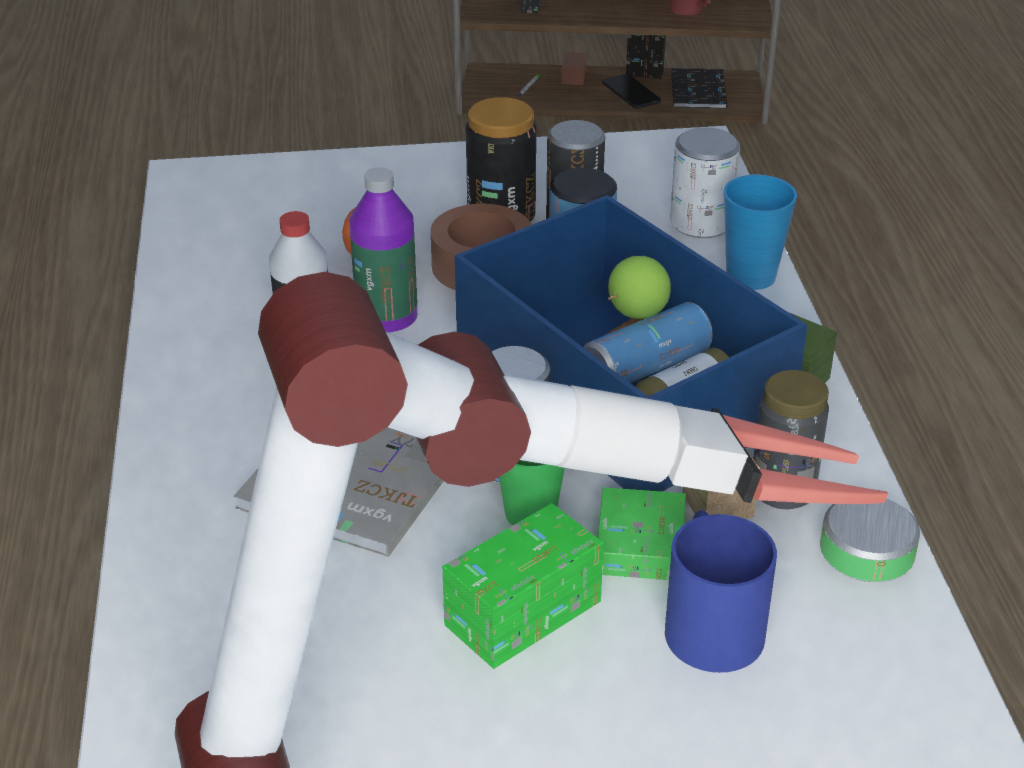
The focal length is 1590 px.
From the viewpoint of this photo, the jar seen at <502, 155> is 1.8 metres away.
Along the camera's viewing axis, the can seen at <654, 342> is 1.5 metres out.
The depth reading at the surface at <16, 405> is 2.7 metres.
